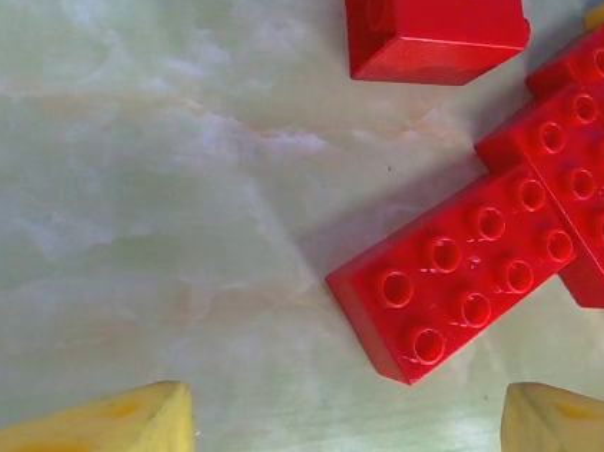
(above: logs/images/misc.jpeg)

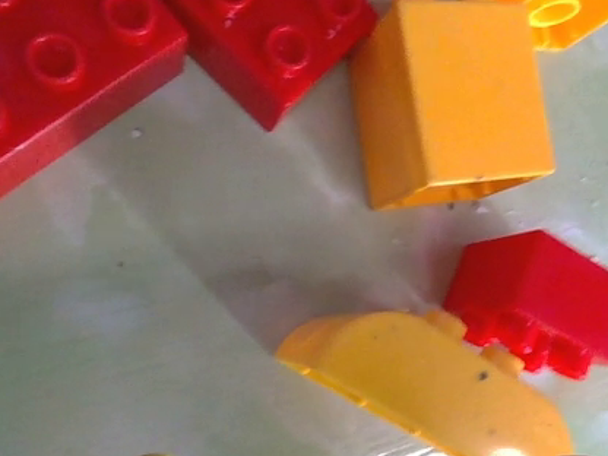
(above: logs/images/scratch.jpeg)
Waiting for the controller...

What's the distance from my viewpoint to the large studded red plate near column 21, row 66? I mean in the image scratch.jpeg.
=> ~10.7 centimeters
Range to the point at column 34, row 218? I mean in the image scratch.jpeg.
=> ~12.4 centimeters
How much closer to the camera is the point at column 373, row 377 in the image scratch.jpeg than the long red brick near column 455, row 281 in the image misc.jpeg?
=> 4.0 centimeters
